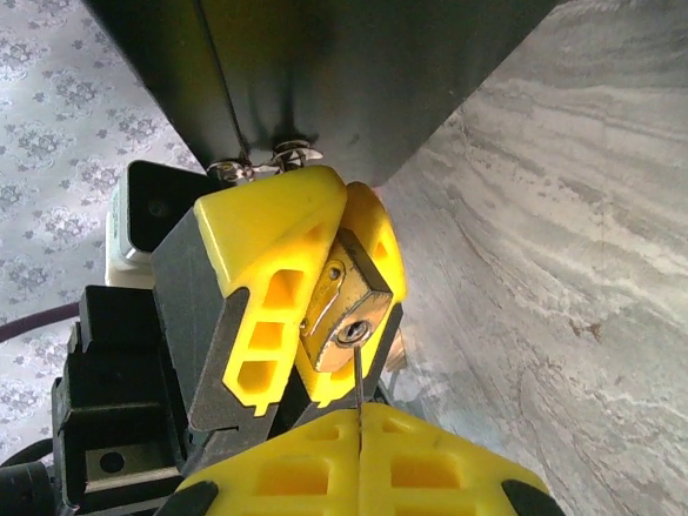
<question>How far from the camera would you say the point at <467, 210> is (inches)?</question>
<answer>6.4 inches.</answer>
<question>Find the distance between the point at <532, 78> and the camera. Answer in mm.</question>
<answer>107 millimeters.</answer>
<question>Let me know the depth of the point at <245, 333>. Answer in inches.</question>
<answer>4.4 inches.</answer>
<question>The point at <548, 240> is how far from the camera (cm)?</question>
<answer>11.6 centimeters.</answer>
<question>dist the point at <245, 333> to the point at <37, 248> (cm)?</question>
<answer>66.8 centimeters.</answer>
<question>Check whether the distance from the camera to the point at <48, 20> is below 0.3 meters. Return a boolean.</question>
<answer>False</answer>
